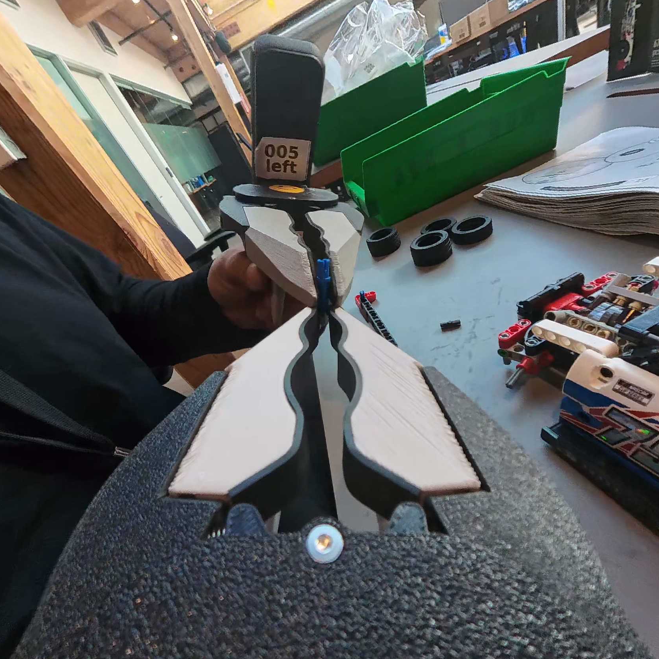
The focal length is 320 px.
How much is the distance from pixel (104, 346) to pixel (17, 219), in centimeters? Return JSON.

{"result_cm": 12.7}

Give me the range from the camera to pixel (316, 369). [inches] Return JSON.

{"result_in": 11.8}

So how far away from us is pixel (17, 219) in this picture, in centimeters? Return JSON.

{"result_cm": 25.6}

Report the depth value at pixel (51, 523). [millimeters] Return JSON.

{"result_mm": 162}

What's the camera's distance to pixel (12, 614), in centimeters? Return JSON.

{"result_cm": 13.5}

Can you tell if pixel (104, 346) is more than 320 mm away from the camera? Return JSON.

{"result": false}

